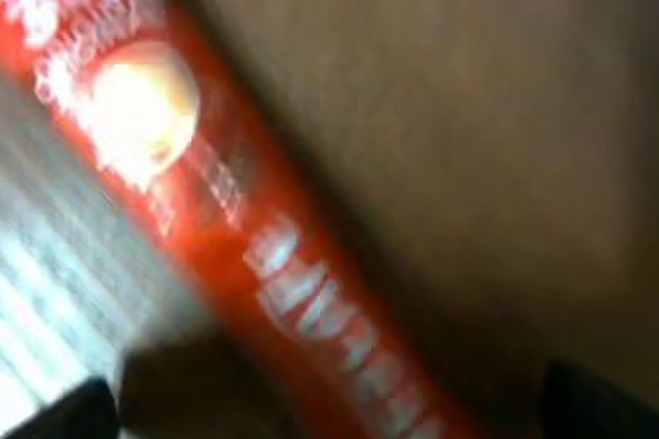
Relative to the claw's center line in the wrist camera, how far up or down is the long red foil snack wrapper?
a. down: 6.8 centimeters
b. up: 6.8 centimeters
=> b.
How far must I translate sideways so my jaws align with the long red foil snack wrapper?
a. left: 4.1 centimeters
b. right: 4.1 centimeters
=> a.
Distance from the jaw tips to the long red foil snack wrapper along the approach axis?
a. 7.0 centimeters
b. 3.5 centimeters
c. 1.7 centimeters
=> c.
